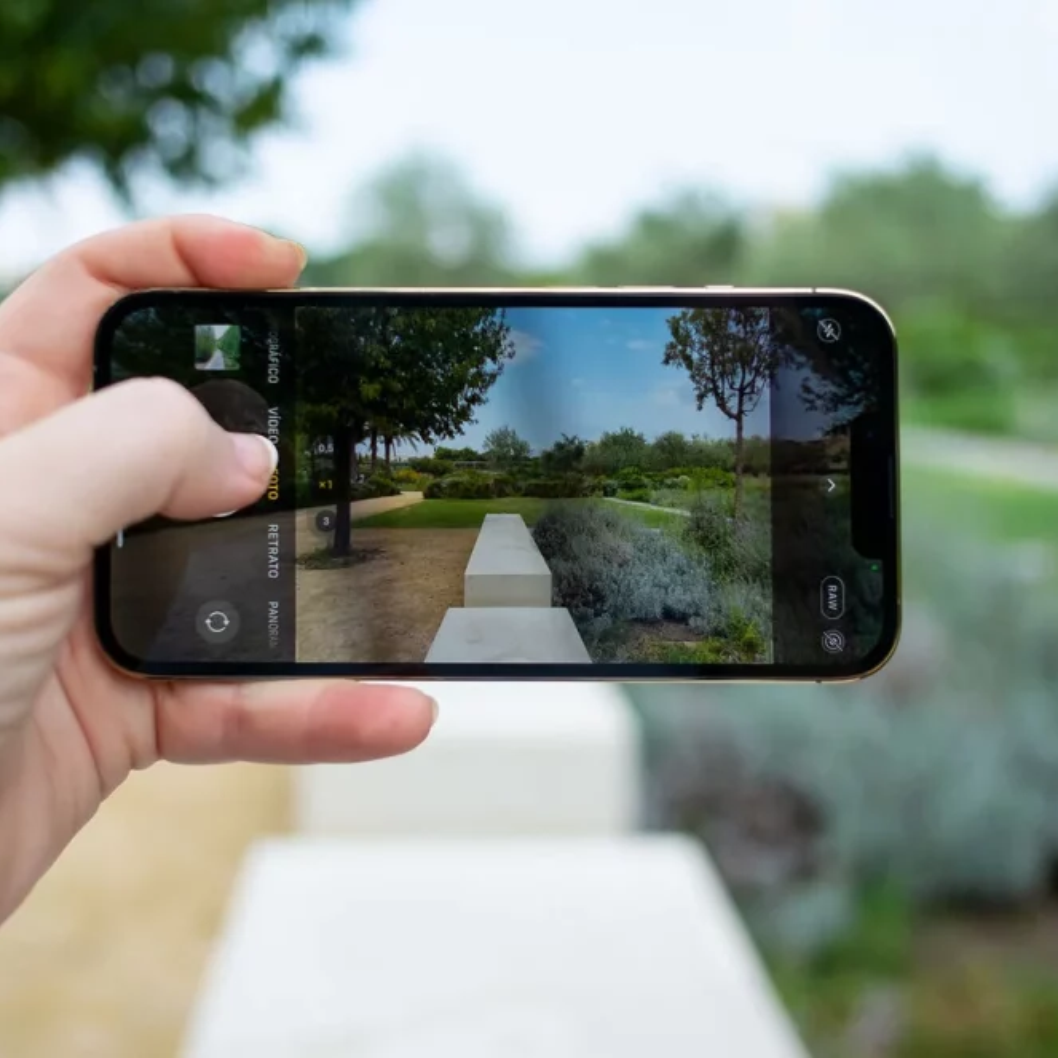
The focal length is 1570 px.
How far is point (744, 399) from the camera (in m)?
0.289
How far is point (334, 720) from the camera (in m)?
0.295
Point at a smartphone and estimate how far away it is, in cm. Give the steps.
Position in the image: (519, 484)
Edge pixels: (101, 549), (892, 477)
Size in the image = sqrt((892 - 101)**2 + (549 - 477)**2) = 794 px
Real size ~ 14.6 cm
Distance from the camera = focal length * real size / size in the image = 1570 * 14.6 / 794 = 28.9 cm
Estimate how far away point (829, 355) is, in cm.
29.0
